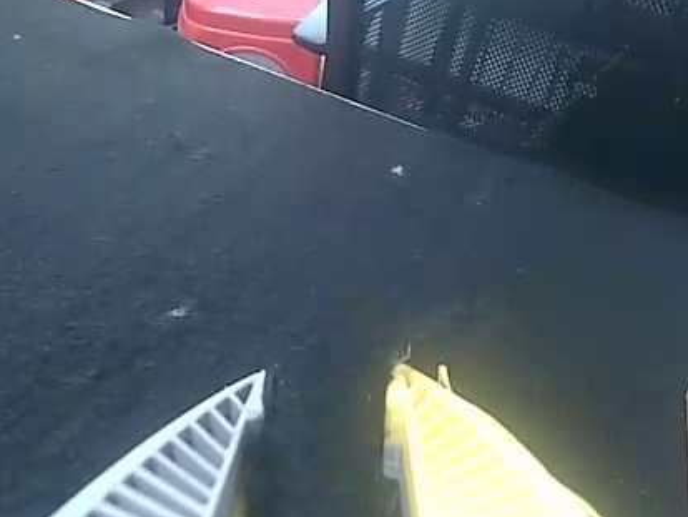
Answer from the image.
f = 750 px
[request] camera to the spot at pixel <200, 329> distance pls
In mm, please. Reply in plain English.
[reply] The camera is separated from the spot at pixel <200, 329> by 303mm.
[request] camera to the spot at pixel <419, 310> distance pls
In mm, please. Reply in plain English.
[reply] The camera is separated from the spot at pixel <419, 310> by 336mm.
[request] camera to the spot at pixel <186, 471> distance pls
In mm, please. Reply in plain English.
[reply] The camera is separated from the spot at pixel <186, 471> by 96mm.
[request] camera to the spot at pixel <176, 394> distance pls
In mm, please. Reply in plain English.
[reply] The camera is separated from the spot at pixel <176, 394> by 276mm.
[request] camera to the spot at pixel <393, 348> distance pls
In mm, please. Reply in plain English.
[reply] The camera is separated from the spot at pixel <393, 348> by 314mm.
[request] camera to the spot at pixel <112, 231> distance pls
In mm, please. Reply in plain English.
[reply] The camera is separated from the spot at pixel <112, 231> by 341mm.
